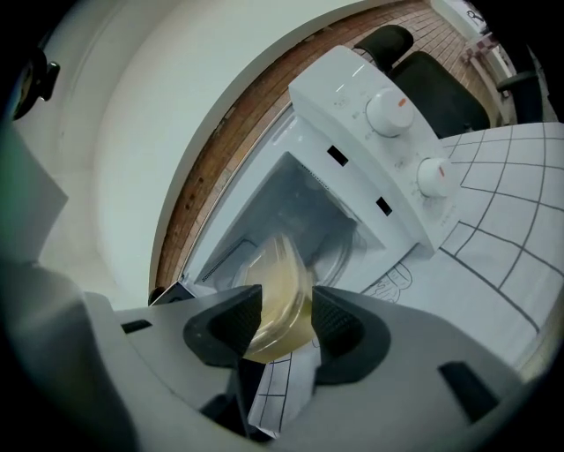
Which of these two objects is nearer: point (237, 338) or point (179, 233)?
point (237, 338)

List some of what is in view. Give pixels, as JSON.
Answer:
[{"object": "container", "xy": [279, 299]}]

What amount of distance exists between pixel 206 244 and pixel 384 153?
9.59 inches

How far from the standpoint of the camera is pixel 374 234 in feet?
0.481

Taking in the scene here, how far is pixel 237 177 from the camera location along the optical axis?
14.9 cm

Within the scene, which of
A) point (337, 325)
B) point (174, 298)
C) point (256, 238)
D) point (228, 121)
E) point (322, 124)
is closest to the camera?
point (337, 325)

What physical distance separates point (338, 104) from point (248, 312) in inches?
7.21

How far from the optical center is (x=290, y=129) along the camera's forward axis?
125 millimetres

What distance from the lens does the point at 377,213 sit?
0.137m

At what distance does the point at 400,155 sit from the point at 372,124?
37 millimetres

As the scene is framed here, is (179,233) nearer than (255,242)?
No

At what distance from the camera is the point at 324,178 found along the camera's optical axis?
0.136m

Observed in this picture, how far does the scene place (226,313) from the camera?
0.065 meters

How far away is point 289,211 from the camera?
1.345 feet

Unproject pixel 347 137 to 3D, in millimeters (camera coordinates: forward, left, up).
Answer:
(99, -56, 77)

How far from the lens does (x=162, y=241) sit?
0.743 m

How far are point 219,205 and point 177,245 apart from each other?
963 mm

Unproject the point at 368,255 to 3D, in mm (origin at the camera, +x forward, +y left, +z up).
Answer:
(170, -121, -45)
